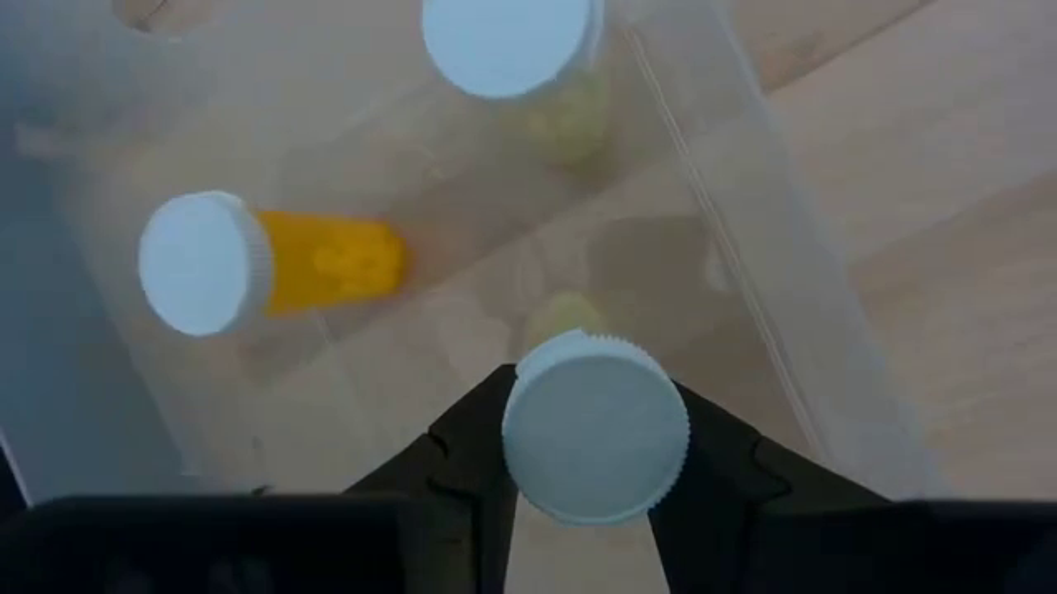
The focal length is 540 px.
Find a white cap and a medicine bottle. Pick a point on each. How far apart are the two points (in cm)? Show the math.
White cap: at (597, 494), depth ≈ 7.2 cm
Medicine bottle: at (597, 424), depth ≈ 7.1 cm
Gap across the image ≈ 1.0 cm
Depth gap = 7.2 - 7.1 = 0.1 cm
Straight-line distance = √(gap across the image² + depth gap²) = √(1.0² + 0.1²) = 1.0 cm
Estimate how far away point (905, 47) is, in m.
0.125
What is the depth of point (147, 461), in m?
0.182
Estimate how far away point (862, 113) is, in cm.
12.8
